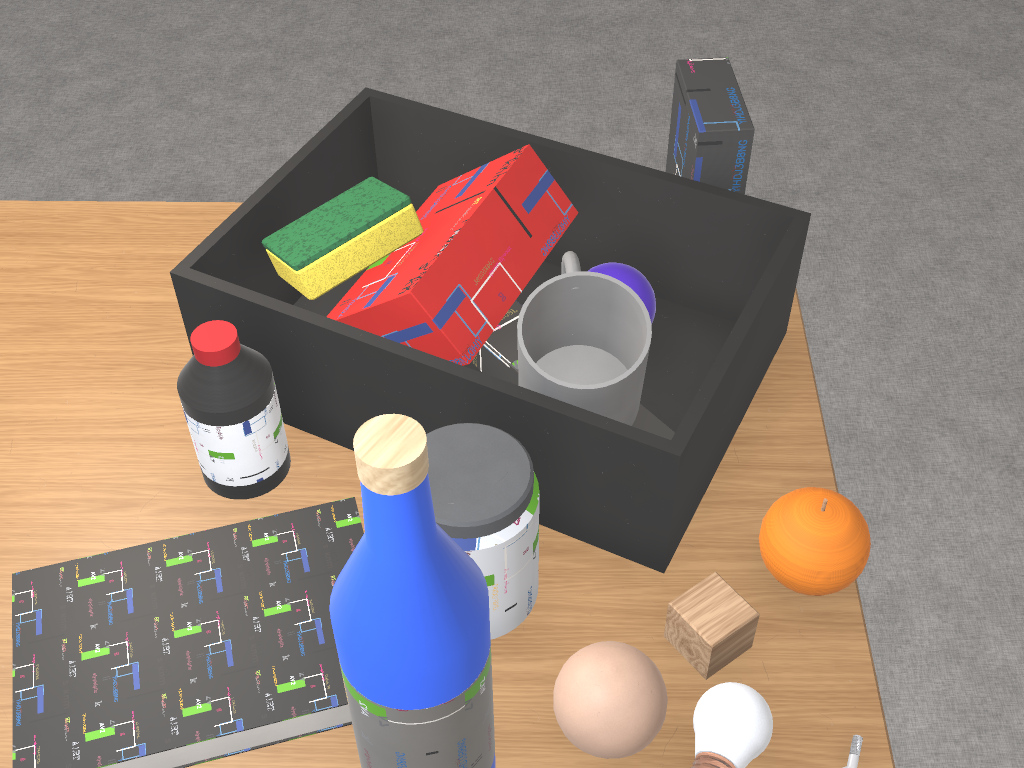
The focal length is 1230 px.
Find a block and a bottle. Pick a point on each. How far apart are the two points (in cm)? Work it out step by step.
Block: pixel (710, 625), depth ≈ 74.4 cm
Bottle: pixel (233, 414), depth ≈ 80.5 cm
Offset in the image plane ≈ 32.9 cm
Depth offset = 80.5 − 74.4 = 6.1 cm
Distance = √(offset in the image plane² + depth offset²) = √(32.9² + 6.1²) = 33.5 cm
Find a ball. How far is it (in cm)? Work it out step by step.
Location: (610, 700)
Opposite edges: (553, 700), (667, 700)
Span in pixels = 667 − 553 = 114 px
True span ≈ 6.5 cm
Distance = focal length × true span ÷ span in pixels = 1230 × 6.5 ÷ 114 = 70.1 cm
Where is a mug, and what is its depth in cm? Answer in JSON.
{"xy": [585, 342], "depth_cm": 87.2}
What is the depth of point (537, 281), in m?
1.021
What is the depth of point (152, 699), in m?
0.729
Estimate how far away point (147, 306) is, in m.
1.008
